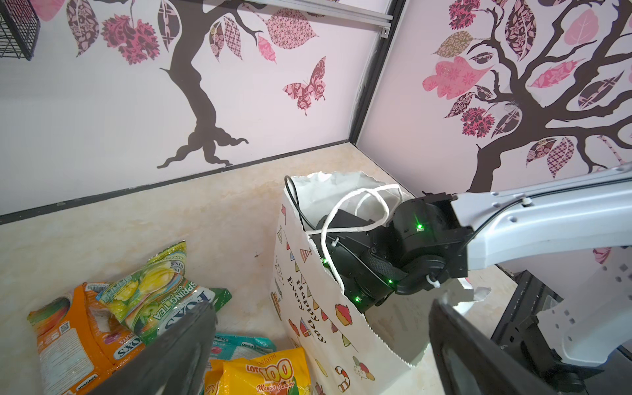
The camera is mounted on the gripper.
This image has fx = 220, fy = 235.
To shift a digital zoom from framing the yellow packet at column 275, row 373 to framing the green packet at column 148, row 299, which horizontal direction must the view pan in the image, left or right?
left
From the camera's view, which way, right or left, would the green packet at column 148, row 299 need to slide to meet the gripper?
right
